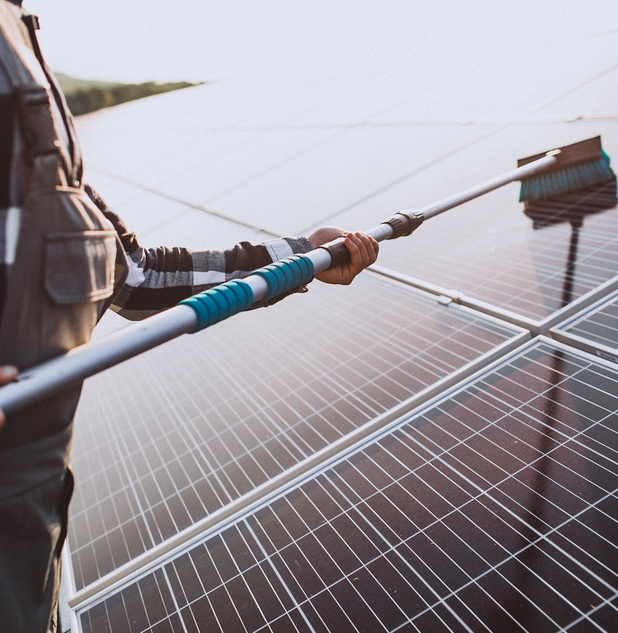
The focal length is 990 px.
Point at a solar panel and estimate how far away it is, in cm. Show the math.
Pixel: (252, 408)
Endpoints: (72, 505), (457, 307)
Size in the image = √((457 − 72)² + (505 − 307)²) = 433 px
Physical size ≈ 85.0 cm
Distance from the camera = focal length × physical size / size in the image = 990 × 85.0 / 433 = 194.3 cm
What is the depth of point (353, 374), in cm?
189.4
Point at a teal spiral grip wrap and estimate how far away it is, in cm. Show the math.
Pixel: (219, 303)
Endpoints: (195, 313), (252, 290)
Size in the image = √((252 − 195)² + (313 − 290)²) = 61 px
Physical size ≈ 9.0 cm
Distance from the camera = focal length × physical size / size in the image = 990 × 9.0 / 61 = 146.1 cm
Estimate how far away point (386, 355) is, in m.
1.910
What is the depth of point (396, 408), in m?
1.732
